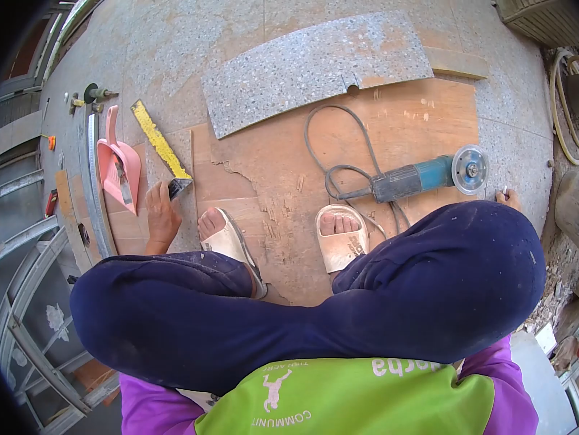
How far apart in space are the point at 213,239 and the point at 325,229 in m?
0.278

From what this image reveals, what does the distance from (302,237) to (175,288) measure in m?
0.345

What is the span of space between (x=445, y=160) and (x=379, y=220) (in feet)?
0.692

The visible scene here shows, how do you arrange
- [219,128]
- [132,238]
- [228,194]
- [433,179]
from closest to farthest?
1. [433,179]
2. [219,128]
3. [228,194]
4. [132,238]

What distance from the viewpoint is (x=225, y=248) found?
1.718ft

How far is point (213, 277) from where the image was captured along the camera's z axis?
1.249 feet

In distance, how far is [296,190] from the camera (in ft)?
1.644

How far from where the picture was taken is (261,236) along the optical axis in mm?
559

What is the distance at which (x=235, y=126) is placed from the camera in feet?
1.518

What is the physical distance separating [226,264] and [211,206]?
0.568ft

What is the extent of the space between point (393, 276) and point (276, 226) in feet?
1.215

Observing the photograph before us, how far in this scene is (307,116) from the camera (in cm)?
43.8

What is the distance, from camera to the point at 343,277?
43.0cm

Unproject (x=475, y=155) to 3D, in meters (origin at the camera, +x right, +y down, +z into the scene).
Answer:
(0.374, -0.134, 0.322)

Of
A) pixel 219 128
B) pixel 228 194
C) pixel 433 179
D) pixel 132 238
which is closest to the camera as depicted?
pixel 433 179

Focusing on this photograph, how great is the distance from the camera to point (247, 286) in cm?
51.2

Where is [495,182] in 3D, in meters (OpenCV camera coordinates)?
(0.543, -0.101, 0.395)

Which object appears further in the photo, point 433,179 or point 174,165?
point 174,165

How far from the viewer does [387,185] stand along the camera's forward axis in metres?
0.401

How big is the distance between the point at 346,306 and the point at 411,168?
29.5cm

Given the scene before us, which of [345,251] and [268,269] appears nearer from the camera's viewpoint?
[345,251]

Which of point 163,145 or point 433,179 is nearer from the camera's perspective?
point 433,179

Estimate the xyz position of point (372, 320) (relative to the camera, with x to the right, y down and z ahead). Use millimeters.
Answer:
(92, 115, 218)
